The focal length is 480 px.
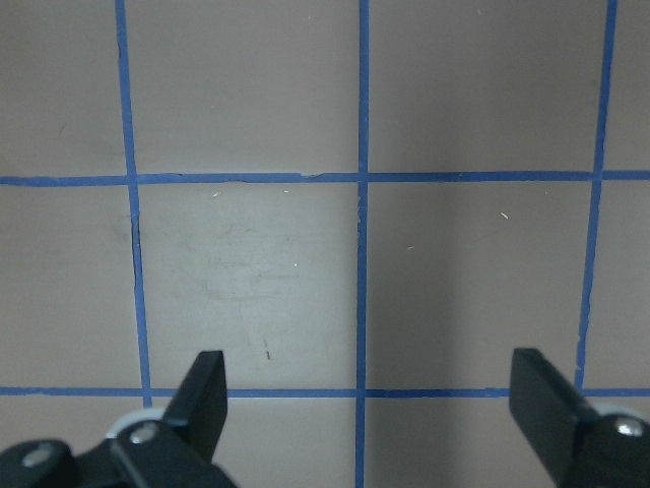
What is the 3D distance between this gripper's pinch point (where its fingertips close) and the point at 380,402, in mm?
400

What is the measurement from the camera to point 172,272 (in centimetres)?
51.1

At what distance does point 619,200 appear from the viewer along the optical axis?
49.0 cm

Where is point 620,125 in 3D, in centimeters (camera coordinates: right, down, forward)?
(28.9, -11.8, 47.7)

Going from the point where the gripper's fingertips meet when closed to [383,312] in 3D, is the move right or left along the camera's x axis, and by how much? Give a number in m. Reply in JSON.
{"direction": "right", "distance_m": 0.043}

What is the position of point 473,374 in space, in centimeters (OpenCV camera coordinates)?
(15.5, 14.6, 52.5)

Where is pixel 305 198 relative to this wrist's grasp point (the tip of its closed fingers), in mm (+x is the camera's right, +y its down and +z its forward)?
(-41, -84, 336)

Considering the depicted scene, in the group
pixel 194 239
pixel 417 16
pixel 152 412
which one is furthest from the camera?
pixel 152 412

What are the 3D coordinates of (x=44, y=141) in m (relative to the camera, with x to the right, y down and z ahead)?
(-0.299, -0.104, 0.489)

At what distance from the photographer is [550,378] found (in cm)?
12.1

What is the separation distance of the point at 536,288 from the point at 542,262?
0.028 m

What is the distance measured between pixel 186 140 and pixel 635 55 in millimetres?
456

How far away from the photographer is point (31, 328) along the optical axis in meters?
0.523

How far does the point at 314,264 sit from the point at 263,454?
0.758 feet

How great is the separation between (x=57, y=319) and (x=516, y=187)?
0.513m

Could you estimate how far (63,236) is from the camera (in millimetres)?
505

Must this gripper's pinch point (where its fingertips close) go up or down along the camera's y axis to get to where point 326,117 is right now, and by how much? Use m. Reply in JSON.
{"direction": "up", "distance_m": 0.165}

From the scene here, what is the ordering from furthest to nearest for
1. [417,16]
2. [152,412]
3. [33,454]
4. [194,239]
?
1. [152,412]
2. [194,239]
3. [417,16]
4. [33,454]

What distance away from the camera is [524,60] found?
46.8 centimetres

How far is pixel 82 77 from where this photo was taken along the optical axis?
0.478 meters

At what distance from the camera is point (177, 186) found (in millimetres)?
495

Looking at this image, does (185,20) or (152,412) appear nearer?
(185,20)

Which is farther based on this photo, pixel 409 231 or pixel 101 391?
pixel 101 391

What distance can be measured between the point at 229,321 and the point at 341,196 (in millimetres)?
184

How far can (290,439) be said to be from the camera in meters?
0.541

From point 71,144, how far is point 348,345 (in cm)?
35.9
